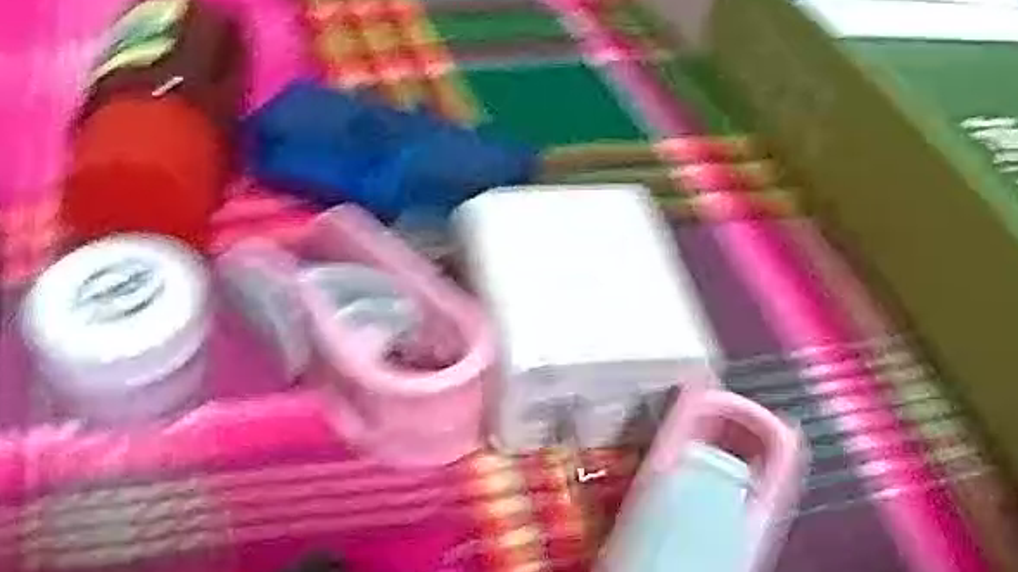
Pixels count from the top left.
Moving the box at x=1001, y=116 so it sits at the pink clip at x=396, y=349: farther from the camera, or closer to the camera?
Closer
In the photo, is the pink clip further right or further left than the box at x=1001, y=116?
Left
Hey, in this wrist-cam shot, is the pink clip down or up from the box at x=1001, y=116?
Down
